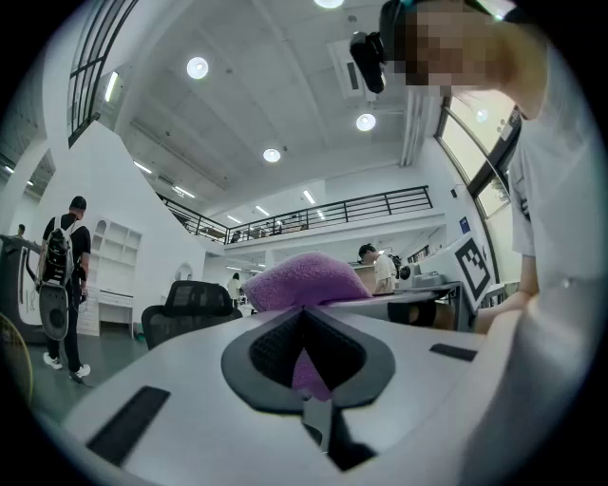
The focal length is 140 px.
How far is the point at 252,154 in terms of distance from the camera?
442.3 cm

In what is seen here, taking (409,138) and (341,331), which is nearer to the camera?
(341,331)

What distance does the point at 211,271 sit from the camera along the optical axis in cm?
520.7

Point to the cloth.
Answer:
(305, 280)

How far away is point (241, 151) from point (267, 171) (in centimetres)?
120.4

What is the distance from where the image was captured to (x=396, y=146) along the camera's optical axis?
368.7 cm

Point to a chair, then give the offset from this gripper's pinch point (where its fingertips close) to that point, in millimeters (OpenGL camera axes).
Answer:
(189, 305), offset (-536, -258, -412)

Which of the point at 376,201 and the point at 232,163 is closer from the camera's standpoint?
the point at 376,201

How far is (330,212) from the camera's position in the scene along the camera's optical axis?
4.365 metres

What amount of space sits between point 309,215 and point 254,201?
239.2 centimetres

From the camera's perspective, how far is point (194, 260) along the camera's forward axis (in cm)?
305.2

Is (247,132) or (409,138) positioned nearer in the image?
(409,138)

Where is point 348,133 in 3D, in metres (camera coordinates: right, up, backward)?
(1.369, 3.230, -3.705)

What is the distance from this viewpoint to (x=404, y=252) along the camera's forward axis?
4.856 m

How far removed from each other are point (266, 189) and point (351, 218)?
125.15 inches

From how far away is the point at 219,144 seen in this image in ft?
12.917

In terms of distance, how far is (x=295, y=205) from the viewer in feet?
18.213

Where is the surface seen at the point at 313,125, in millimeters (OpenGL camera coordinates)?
(308, 3341, -3585)

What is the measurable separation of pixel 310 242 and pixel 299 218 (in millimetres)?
1135
